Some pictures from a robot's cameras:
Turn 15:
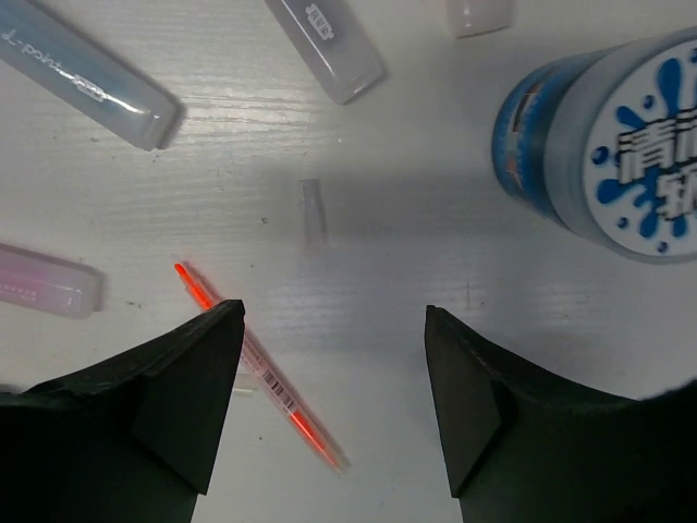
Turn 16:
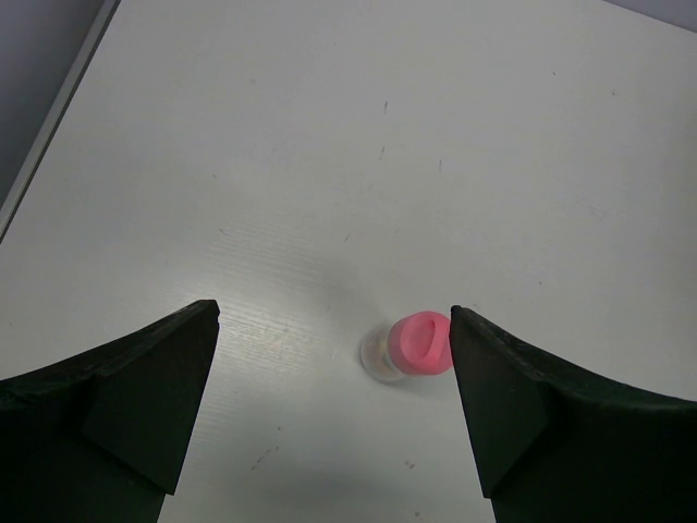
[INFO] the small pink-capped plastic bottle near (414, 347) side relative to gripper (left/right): right
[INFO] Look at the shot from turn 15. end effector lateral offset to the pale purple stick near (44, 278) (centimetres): left: 12.9
